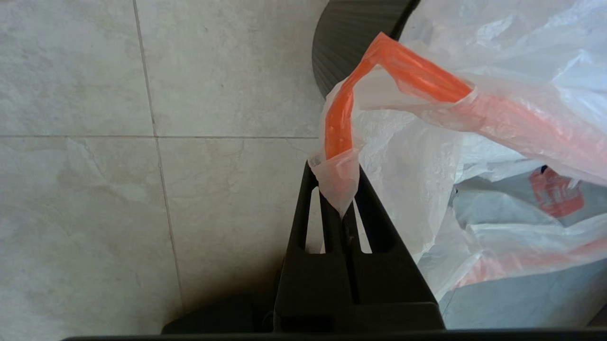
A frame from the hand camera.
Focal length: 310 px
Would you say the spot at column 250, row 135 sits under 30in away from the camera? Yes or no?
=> Yes.
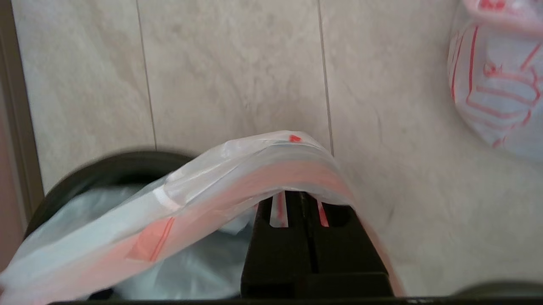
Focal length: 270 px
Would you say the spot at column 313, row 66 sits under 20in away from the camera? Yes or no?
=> Yes.
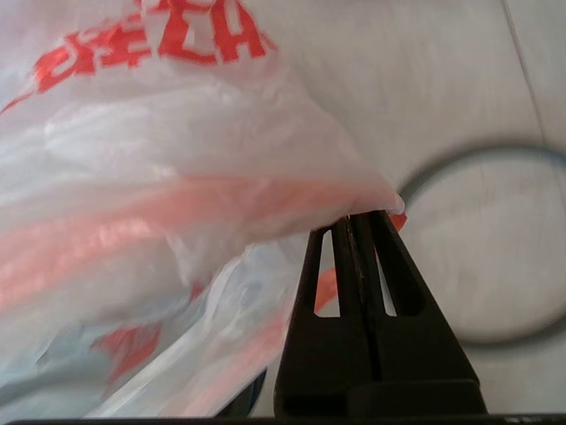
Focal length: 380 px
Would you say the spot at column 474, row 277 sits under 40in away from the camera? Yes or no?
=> Yes.
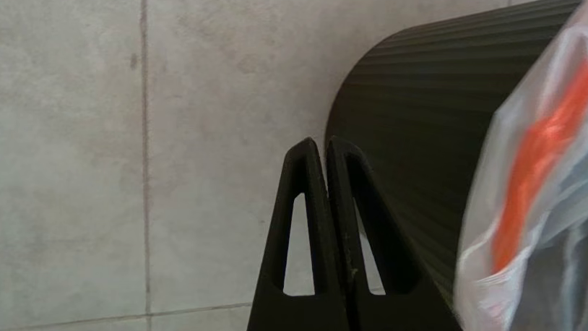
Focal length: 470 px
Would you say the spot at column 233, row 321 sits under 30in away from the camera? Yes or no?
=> Yes.
